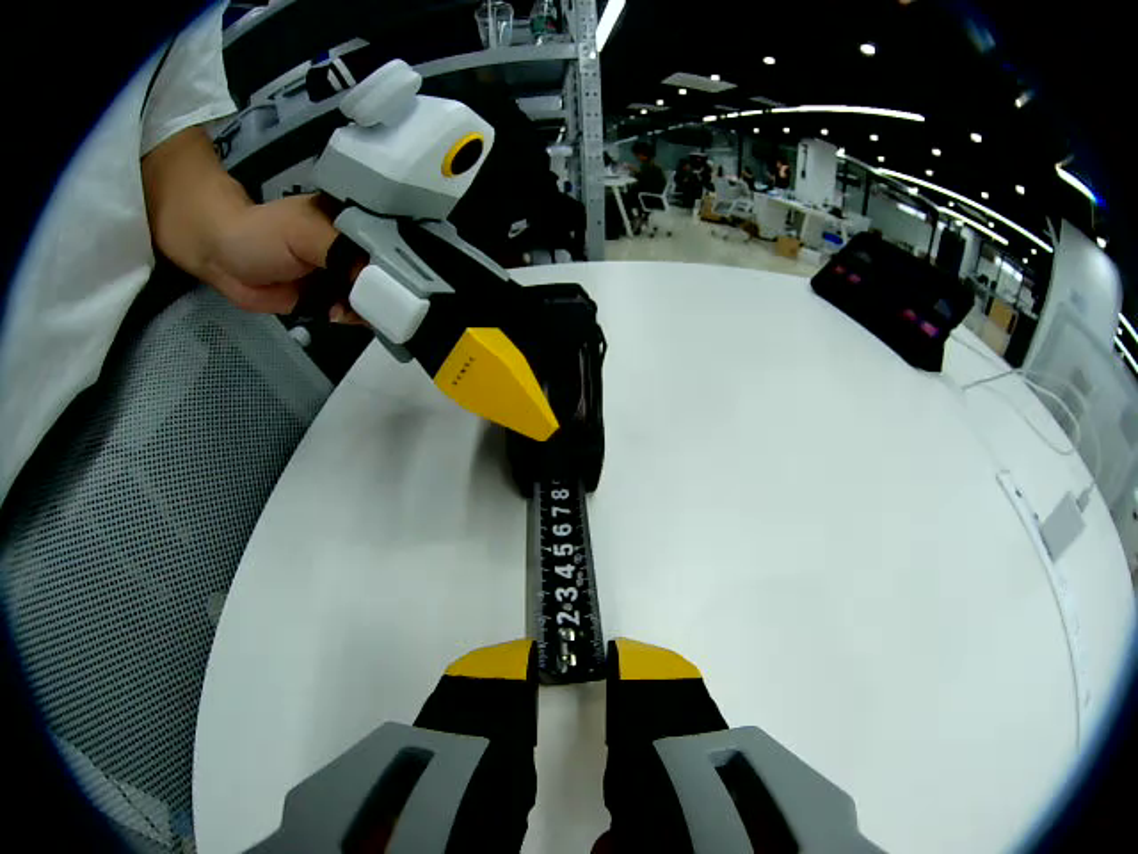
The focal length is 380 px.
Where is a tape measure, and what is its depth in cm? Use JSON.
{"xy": [562, 582], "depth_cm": 13.0}
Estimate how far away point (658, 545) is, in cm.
16.8
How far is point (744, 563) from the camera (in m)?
0.157
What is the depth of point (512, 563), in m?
0.166
